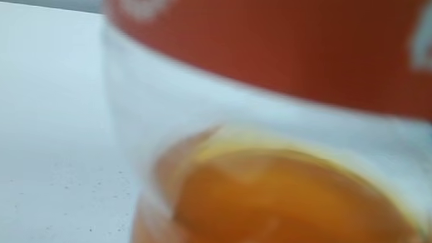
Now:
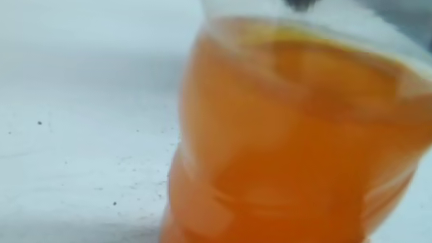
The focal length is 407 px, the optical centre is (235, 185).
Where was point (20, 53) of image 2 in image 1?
out of view
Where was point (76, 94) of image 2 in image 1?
[28, 186]
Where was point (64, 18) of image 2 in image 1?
[33, 92]
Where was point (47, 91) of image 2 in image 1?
out of view
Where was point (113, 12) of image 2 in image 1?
[88, 83]
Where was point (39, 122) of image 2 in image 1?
out of view
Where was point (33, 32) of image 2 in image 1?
out of view
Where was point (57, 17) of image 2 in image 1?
[26, 91]
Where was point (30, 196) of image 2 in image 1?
out of view
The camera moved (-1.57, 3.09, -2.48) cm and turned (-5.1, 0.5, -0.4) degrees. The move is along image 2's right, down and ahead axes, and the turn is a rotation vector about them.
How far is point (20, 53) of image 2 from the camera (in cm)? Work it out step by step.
Match in image 1: out of view, so can't triangulate
Depth by eye ≈ 24.5 cm
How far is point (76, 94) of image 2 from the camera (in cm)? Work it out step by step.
Match in image 1: (28, 186)
Lens distortion: small
Corrected for the turn = (28, 186) rotated by (5.1, -0.5, 0.4) degrees = (23, 148)
Parallax in y = 148 - 94 = 54 px
Pixels from centre = 148 - 185 = -37 px
Depth = (focal length * move down - pixels from centre * move ahead) / parallax = (407 * 3.09 - (-37) * (-2.48)) / 54 = (1257.63 - 91.76) / 54 = 1165.87 / 54 = 21.6 cm
